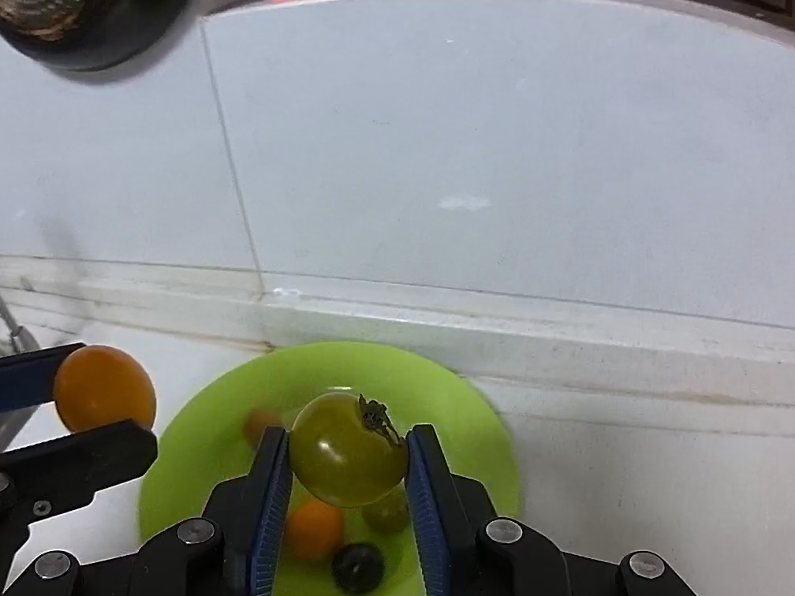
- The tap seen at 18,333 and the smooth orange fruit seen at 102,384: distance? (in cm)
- ~32.1 cm
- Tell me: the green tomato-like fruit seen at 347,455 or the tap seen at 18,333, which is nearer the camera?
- It looks like the green tomato-like fruit is nearer.
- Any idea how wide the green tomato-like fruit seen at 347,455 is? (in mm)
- Something like 25 mm.
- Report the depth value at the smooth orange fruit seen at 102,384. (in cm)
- 12.9 cm.
